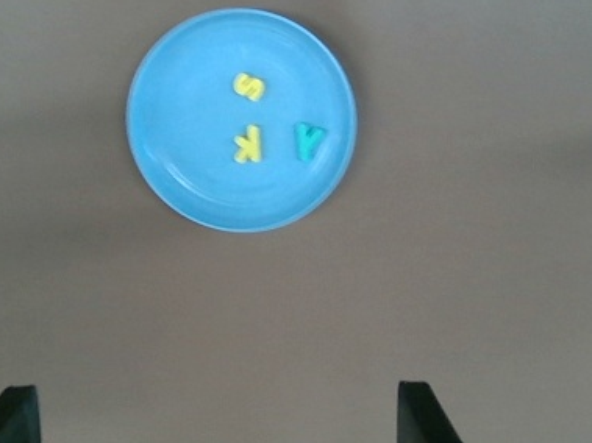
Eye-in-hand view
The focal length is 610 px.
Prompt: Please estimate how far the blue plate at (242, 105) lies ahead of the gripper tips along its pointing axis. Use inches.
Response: 15.2 in

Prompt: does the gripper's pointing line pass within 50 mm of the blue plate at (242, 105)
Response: no

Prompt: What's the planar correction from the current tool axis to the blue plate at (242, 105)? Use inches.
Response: 0.2 in to the left and 3.3 in up

